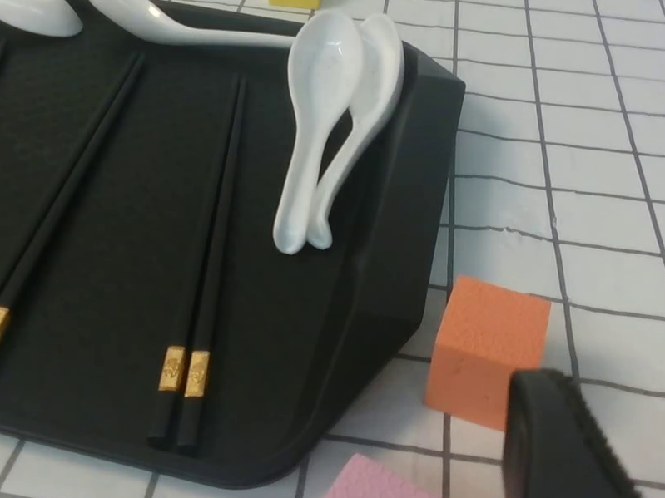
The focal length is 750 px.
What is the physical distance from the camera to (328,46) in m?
0.405

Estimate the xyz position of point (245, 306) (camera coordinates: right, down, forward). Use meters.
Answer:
(-0.038, 0.025, 0.324)

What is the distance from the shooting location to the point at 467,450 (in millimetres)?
275

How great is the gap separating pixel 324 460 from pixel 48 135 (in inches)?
9.83

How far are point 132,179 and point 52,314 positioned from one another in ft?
0.312

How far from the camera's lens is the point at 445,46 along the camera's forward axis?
20.08 inches

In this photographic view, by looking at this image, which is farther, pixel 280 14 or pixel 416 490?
pixel 280 14

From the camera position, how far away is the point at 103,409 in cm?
28.3

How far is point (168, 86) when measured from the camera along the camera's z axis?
456 millimetres

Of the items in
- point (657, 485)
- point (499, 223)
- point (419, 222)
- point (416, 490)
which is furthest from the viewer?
point (499, 223)

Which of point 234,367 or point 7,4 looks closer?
point 234,367

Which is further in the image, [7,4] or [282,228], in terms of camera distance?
[7,4]

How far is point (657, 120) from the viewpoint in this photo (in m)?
0.459

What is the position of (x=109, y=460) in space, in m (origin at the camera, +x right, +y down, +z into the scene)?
(-0.078, 0.074, 0.264)

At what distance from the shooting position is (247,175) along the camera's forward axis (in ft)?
1.286

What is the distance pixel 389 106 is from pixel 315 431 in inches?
7.15

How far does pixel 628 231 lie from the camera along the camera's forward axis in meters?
0.380

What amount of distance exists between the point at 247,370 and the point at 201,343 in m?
0.023

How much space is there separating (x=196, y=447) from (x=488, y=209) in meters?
0.195

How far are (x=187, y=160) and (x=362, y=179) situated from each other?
0.094 metres

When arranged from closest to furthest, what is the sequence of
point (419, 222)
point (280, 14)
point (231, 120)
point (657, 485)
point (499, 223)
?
point (657, 485) → point (419, 222) → point (499, 223) → point (231, 120) → point (280, 14)

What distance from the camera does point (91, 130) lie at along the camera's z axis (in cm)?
41.5

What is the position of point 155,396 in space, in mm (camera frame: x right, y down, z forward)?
(-68, 56, 288)
